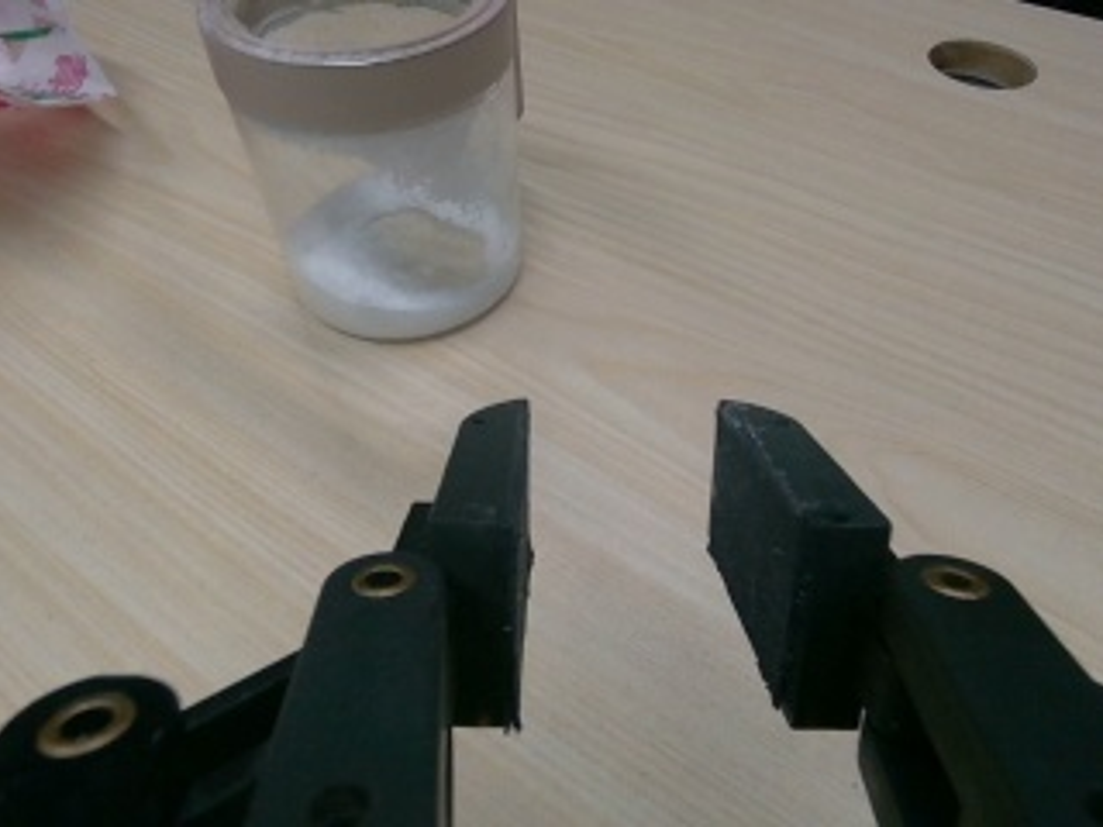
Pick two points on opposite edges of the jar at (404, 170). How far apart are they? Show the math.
True span ≈ 7.5 cm
Edges: (256, 170), (518, 170)
Span in pixels = 518 - 256 = 262 px
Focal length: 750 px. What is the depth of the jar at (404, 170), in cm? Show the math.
Depth = focal length · true span / span in pixels = 750 · 7.5 / 262 = 21.5 cm
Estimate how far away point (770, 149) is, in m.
0.31
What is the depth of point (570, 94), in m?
0.34
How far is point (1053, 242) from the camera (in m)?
0.28
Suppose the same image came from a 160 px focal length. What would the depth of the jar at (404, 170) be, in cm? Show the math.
Depth = focal length · true span / span in pixels = 160 · 7.5 / 262 = 4.6 cm
